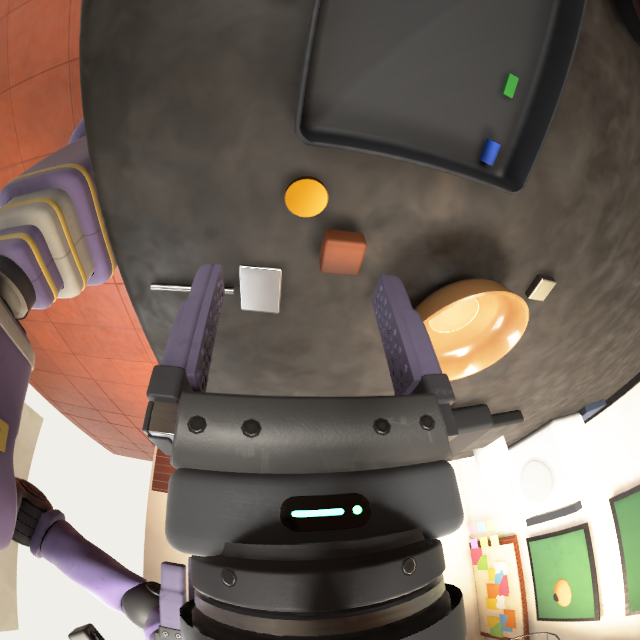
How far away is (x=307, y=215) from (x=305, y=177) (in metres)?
0.027

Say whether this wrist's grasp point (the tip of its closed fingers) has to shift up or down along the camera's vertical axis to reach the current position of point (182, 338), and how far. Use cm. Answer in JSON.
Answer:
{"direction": "down", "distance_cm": 2.3}

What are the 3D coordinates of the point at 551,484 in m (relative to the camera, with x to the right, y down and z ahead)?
(0.748, 0.531, 0.627)

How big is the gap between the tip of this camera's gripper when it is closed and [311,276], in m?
0.110

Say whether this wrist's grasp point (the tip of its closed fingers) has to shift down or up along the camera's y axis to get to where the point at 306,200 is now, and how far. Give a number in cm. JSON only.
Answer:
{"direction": "up", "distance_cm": 6.2}

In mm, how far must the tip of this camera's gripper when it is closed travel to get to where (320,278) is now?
112

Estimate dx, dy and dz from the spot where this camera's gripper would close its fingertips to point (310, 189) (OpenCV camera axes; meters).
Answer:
(0.002, -0.067, 0.046)

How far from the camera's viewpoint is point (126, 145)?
138mm

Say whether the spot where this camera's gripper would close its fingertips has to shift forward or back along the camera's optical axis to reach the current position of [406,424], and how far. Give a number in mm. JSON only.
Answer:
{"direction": "back", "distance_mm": 60}

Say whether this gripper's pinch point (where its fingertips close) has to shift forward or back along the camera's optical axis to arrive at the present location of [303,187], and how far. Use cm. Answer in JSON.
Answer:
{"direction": "forward", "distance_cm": 4.4}

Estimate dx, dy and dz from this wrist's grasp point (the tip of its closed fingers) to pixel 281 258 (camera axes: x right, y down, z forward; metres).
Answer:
(-0.021, -0.031, 0.093)

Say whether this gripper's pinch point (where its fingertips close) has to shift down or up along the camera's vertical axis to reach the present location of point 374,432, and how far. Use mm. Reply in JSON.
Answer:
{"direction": "down", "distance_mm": 44}

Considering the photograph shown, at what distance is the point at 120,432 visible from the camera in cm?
254.1

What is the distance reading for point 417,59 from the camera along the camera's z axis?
0.110 metres

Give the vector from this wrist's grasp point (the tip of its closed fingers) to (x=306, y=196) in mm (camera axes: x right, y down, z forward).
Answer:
(0, -63, 49)

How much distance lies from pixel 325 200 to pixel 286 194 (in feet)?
0.085

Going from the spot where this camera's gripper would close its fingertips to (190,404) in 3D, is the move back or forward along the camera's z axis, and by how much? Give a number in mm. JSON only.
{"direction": "back", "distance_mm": 65}

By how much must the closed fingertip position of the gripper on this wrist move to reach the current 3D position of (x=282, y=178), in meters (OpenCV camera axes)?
(-0.016, -0.075, 0.044)

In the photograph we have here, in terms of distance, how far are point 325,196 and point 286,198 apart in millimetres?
25

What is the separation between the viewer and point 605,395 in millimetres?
711
